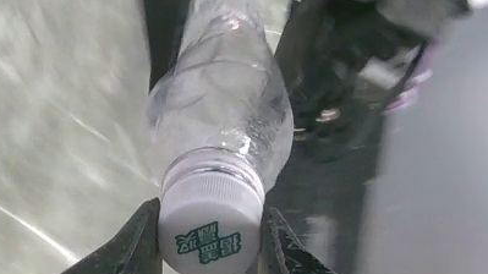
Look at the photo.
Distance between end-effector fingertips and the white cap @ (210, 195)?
It measures 2.2cm.

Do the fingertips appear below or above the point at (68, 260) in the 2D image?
In the 2D image, the fingertips are above the point at (68, 260).

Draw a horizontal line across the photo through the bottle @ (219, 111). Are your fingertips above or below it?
The fingertips appear below the bottle @ (219, 111) in the photo.

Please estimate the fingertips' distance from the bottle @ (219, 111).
3.5cm.

